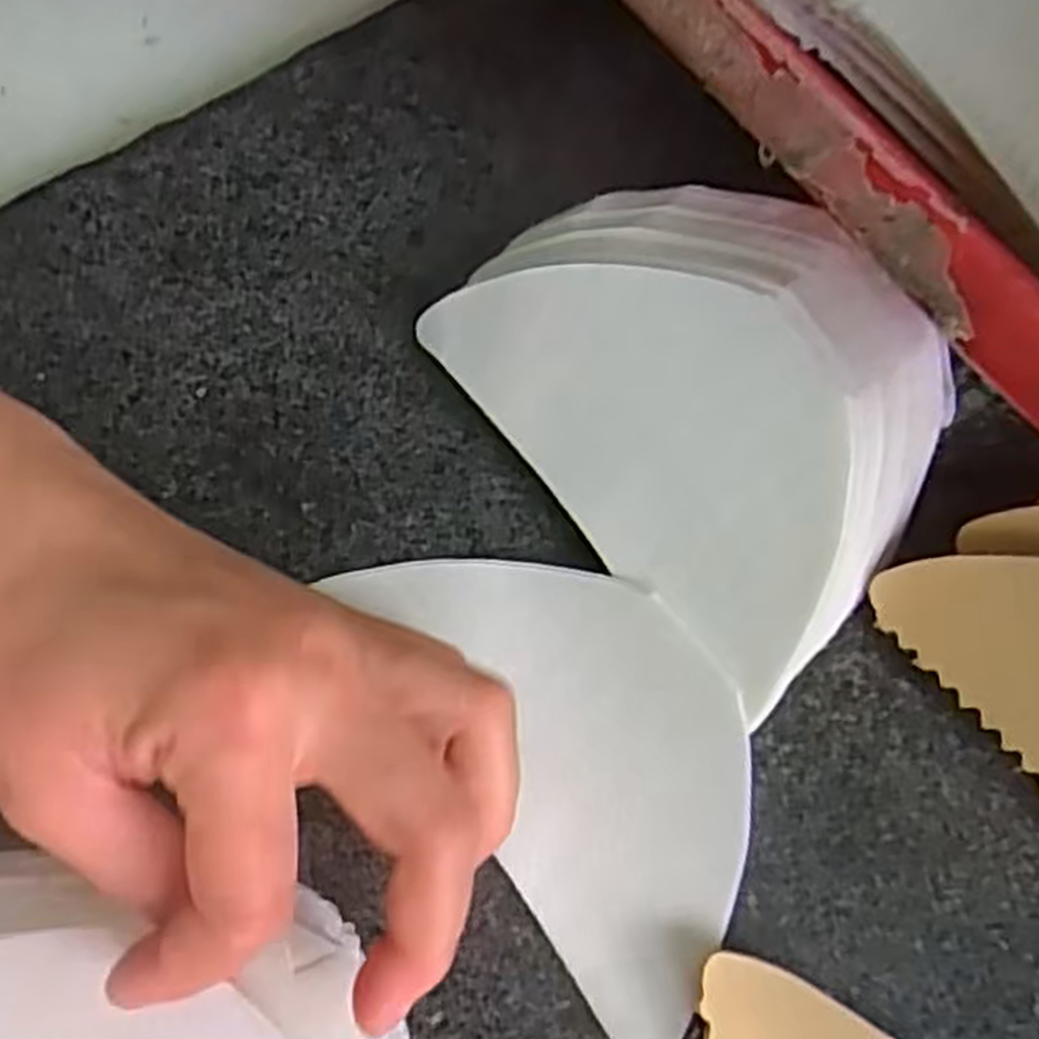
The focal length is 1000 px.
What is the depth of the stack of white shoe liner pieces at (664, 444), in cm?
27.8
